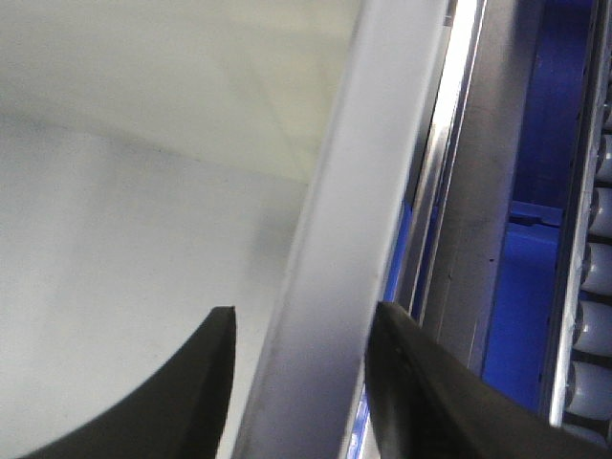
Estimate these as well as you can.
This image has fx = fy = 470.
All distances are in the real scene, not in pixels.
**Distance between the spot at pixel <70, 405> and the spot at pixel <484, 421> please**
Best guess: 0.304 metres.

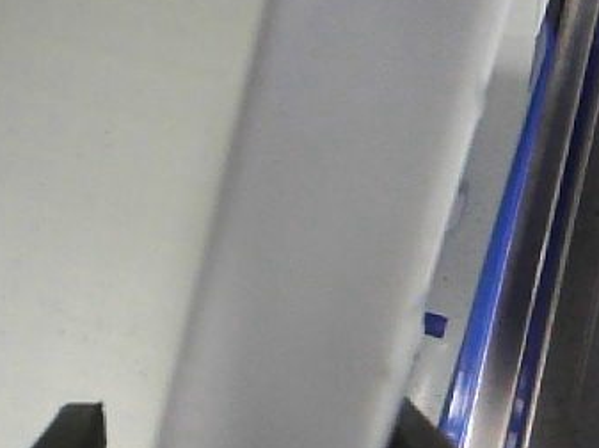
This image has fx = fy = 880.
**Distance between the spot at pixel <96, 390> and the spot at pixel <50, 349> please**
Best guess: 0.021 metres.

